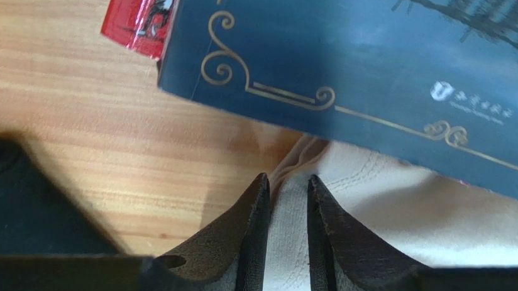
Q: Judging by the image, which way, down or up, should the blue book at 352,38 go to reach the cloth at 450,223?
A) down
B) up
A: A
Q: In the wrist camera image, does the cloth at 450,223 need to be moved right or left to be at the blue book at 352,38?
A) left
B) right
A: A
Q: hey, quick one: if someone slid the blue book at 352,38 over to the cloth at 450,223, would it be getting closer to the camera or farther from it?
A) farther
B) closer
A: A
